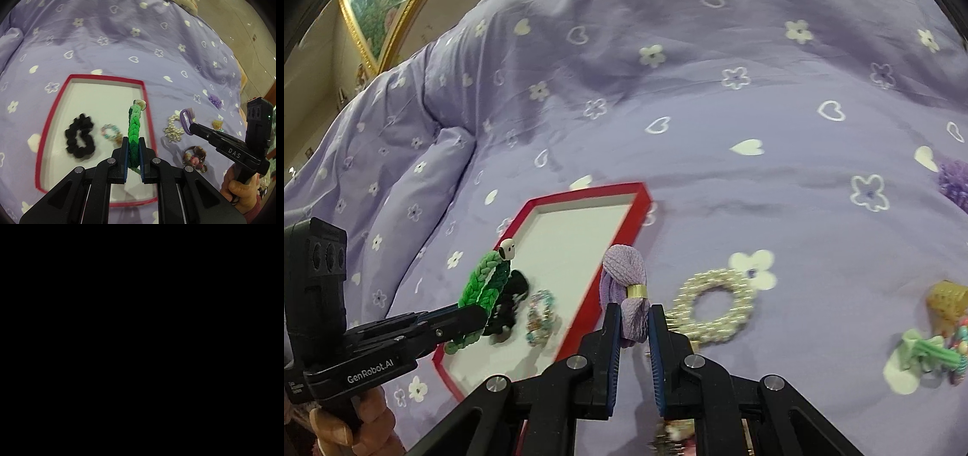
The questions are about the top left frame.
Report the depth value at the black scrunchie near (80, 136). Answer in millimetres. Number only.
181
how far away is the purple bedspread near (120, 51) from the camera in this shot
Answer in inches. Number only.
14
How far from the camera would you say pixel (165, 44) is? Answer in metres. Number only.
0.40
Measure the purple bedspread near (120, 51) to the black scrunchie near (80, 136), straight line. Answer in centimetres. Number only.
33
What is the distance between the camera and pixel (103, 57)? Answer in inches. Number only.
13
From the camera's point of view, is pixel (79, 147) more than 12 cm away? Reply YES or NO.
YES
